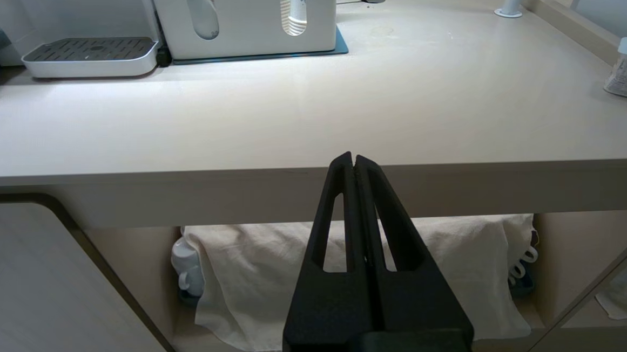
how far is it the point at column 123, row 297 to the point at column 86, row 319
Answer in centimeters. Roughly 10.8 cm.
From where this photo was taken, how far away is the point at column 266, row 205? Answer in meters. 0.424 m from the camera.
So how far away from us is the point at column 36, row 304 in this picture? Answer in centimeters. I'd estimate 56.1 cm.
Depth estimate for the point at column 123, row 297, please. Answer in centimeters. The depth is 56.0 cm.
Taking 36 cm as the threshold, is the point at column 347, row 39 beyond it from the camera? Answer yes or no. Yes.
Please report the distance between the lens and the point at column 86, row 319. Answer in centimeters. Somewhere near 60.2 cm.
